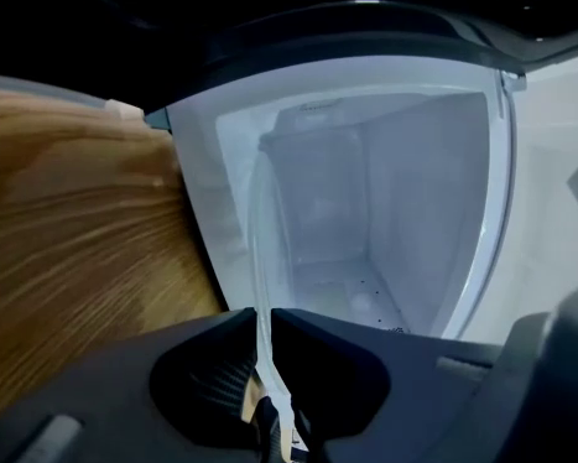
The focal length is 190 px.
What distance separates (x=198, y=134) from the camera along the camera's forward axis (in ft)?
0.275

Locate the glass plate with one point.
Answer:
(263, 253)

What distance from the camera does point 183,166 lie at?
90mm

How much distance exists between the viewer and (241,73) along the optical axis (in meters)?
0.062

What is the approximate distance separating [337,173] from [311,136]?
80 mm

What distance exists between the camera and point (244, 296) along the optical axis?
5.49 inches

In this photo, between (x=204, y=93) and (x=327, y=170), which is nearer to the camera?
(x=204, y=93)

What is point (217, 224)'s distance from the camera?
10.7 centimetres

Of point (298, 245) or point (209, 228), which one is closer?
point (209, 228)

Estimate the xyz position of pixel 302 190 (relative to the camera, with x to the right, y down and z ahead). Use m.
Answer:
(0.026, -0.076, 0.335)

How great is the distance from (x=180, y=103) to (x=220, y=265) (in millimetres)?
101

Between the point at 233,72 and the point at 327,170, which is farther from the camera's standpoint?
the point at 327,170

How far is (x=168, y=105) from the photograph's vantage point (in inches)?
2.81

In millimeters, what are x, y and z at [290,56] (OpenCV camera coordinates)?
(3, -70, 57)

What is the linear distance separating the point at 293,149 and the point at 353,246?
0.731ft

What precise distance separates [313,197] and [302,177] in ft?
0.138

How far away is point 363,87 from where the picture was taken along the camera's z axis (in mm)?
74

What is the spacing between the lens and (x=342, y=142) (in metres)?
0.294
